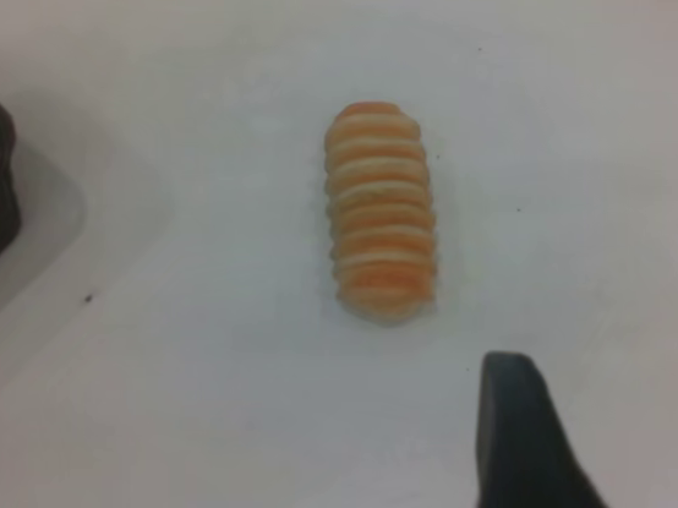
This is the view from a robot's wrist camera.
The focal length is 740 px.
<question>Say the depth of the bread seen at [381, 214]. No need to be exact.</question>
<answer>It's roughly 42 cm from the lens.</answer>
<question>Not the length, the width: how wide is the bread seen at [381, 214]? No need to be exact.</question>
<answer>Around 6 cm across.</answer>
